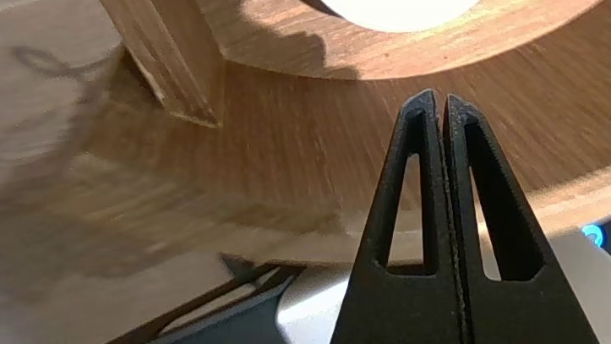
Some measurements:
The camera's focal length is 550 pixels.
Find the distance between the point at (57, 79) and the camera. Approx. 0.773 m
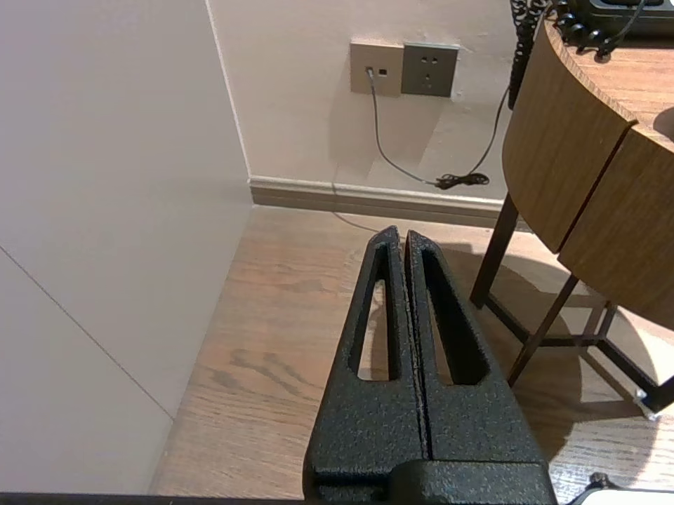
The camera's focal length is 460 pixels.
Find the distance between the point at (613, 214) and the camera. Approx. 0.363 m
